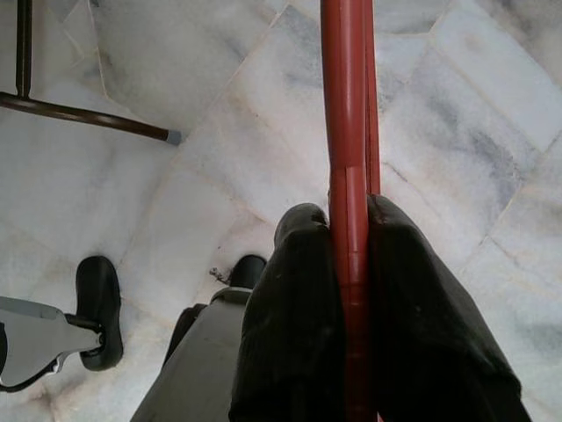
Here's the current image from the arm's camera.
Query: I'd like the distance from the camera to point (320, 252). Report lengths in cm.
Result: 6.6 cm
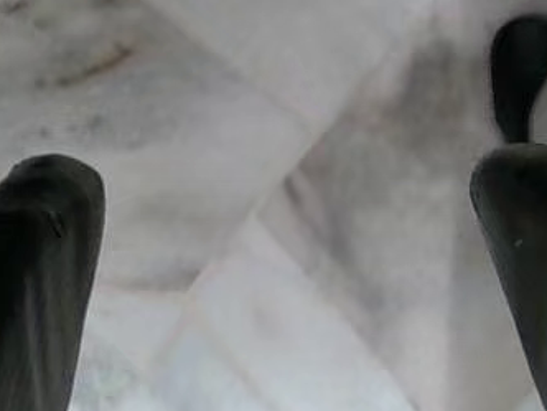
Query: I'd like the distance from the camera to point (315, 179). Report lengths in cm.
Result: 64.2 cm
